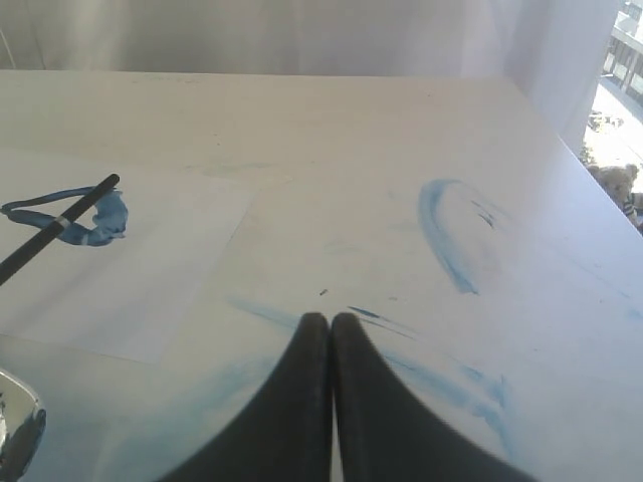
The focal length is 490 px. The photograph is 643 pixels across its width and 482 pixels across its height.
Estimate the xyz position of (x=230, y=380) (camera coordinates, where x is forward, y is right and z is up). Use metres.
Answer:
(0.297, -0.054, -0.096)

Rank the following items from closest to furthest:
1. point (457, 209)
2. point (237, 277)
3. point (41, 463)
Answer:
point (41, 463) < point (237, 277) < point (457, 209)

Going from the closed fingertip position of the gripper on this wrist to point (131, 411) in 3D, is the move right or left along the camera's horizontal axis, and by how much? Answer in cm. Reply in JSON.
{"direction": "left", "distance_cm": 10.8}

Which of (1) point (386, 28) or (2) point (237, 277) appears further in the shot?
(1) point (386, 28)

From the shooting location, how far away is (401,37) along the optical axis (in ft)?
2.37

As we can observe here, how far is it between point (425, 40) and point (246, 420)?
0.73 m

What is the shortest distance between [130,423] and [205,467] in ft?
0.80

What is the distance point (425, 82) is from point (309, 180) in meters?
0.31

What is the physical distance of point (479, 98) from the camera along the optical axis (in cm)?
65.8

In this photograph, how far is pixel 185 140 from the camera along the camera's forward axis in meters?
0.55

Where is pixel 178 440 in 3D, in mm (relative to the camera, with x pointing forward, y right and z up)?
(267, -76, -118)

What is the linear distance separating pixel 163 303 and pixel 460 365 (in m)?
0.20

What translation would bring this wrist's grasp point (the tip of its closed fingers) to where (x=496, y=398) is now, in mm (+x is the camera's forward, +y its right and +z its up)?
(171, 101, -70)

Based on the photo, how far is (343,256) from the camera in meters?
0.39

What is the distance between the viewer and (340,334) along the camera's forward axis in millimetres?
104

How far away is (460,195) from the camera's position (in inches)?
18.40

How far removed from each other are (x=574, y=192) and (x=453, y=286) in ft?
0.64

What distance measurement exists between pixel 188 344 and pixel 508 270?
9.49 inches

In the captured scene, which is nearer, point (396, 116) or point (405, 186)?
point (405, 186)

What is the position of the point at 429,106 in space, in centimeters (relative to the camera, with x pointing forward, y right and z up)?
(63.4, 13.9, 14.4)

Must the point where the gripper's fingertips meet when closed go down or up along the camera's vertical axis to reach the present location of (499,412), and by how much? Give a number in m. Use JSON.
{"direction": "down", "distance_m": 0.076}

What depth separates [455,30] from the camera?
0.71 metres

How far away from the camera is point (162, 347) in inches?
12.42

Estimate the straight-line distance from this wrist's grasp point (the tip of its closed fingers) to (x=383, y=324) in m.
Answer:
0.22

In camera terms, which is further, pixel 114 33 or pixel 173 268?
pixel 114 33

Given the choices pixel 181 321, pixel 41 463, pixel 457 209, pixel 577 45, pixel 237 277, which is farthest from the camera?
pixel 577 45

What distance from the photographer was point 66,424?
274 mm
